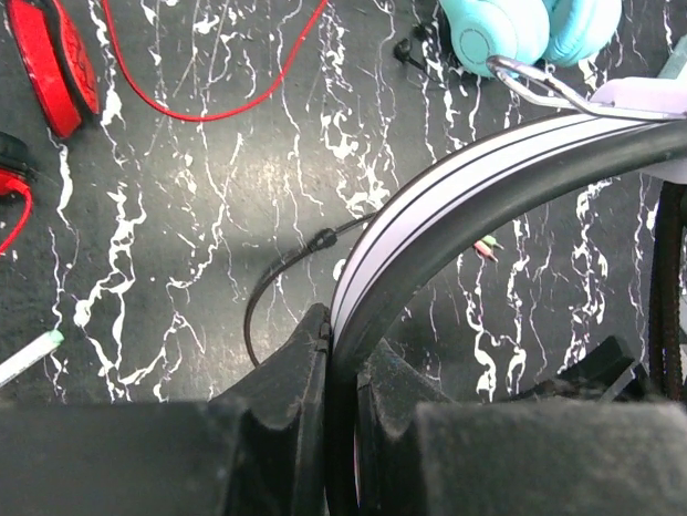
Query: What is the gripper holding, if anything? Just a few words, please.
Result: A white-and-black headphone band
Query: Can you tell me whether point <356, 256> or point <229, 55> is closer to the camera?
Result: The nearer one is point <356, 256>.
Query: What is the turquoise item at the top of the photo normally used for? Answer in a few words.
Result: Listening to audio
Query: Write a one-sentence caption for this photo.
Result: A gripper holds a headset above a black surface with white streaks, where other headphones and cables lie.
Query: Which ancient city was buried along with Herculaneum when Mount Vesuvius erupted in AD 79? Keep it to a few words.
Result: Pompeii
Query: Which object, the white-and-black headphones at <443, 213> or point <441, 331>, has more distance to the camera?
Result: My answer is point <441, 331>.
